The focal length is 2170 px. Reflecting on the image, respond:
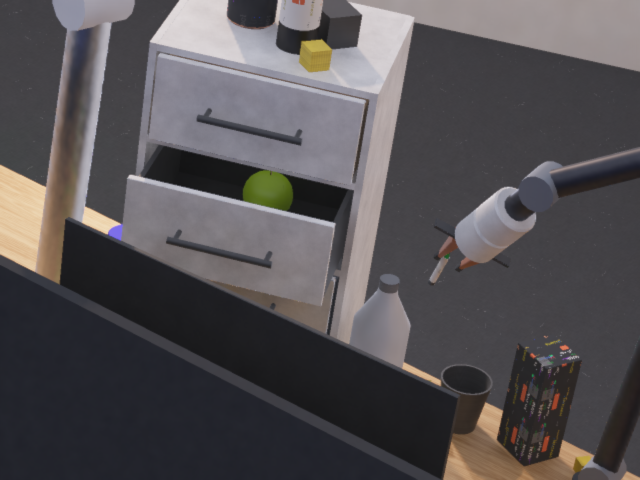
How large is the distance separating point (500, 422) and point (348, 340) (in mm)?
278

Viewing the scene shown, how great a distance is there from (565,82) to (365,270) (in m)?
2.72

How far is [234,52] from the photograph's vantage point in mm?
3158

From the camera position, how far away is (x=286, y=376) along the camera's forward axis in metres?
2.83

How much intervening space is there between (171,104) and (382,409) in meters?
0.66

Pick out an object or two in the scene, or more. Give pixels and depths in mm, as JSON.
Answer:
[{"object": "cup", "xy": [470, 391], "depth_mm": 3516}]

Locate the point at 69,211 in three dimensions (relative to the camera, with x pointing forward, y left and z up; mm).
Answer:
(3317, 383, 44)

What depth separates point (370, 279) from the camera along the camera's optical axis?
507.9cm

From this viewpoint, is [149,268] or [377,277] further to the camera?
[377,277]

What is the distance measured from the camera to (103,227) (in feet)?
12.73

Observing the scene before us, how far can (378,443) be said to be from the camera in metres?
2.79

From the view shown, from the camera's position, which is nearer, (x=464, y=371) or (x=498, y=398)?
(x=464, y=371)

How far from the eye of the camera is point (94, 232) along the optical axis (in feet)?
9.55

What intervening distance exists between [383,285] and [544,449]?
41.3 centimetres

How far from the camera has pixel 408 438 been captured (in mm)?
2762

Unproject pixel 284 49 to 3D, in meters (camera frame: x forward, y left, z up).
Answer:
(3.181, 0.052, 0.280)

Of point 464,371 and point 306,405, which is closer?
point 306,405

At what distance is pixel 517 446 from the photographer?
3442 mm
